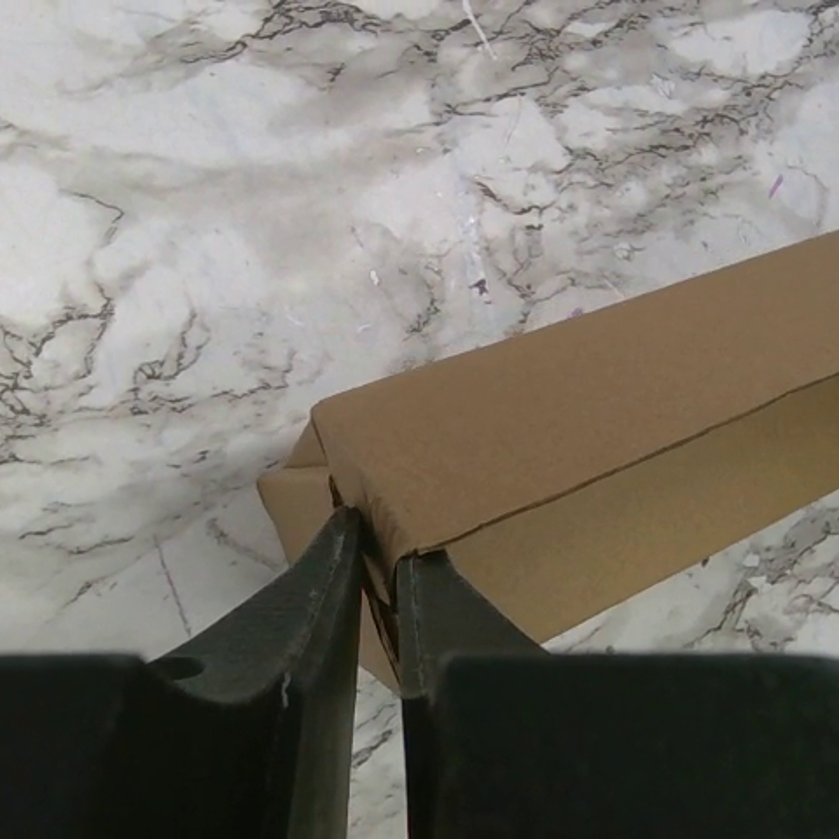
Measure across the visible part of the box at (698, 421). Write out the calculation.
True size ~ 6.6 cm
Edges: (655, 290), (737, 539)
Apparent size = sqrt((737 - 655)**2 + (539 - 290)**2) = 262 px
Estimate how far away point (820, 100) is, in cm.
32.1
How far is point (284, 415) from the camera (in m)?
0.238
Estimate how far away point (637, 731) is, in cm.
3.2
